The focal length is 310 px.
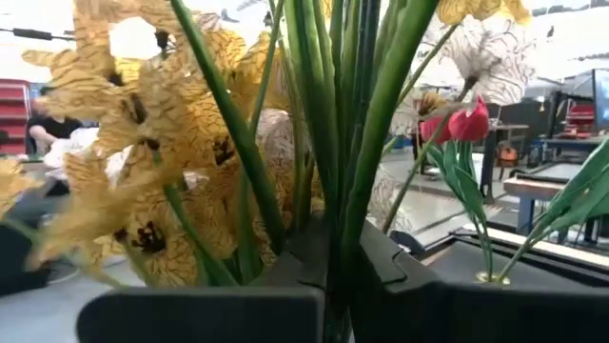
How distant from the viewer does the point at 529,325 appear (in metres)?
0.036

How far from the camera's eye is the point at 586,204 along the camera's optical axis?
0.999 ft

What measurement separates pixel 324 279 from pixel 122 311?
0.123 ft

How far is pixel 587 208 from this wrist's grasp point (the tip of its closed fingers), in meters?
0.332

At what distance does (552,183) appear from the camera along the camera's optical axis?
1.426 meters

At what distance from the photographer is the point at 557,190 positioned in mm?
1348

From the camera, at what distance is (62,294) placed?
212.7 cm

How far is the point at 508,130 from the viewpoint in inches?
164.60

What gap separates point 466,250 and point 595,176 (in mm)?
406

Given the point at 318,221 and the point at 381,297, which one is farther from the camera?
the point at 318,221

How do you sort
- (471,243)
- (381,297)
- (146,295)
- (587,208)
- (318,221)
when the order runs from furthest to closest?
1. (471,243)
2. (587,208)
3. (318,221)
4. (381,297)
5. (146,295)

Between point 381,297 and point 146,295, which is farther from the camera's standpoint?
point 381,297

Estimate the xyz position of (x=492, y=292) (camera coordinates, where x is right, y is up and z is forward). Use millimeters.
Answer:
(21, -14, 35)

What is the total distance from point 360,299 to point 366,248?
12mm

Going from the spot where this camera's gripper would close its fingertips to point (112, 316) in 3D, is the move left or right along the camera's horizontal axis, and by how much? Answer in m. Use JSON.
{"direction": "left", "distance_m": 0.032}

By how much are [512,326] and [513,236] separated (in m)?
0.849

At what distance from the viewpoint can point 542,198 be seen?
141.0 centimetres

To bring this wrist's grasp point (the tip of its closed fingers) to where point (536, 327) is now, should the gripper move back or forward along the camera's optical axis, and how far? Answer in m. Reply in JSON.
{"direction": "back", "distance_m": 0.074}

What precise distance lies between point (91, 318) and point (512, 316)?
0.160 feet

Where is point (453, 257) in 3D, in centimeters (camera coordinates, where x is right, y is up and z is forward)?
(30.7, -17.4, 64.0)

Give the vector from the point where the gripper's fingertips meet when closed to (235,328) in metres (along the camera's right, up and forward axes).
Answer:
(-0.018, 0.001, -0.074)

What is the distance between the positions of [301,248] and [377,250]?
0.018 meters

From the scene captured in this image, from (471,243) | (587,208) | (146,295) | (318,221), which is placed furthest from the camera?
(471,243)

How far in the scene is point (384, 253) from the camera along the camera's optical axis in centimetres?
7.3

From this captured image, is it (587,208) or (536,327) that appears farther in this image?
(587,208)

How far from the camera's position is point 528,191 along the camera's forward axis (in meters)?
1.456

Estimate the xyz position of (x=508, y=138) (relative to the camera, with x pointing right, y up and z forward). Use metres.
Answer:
(2.785, 0.491, 4.214)
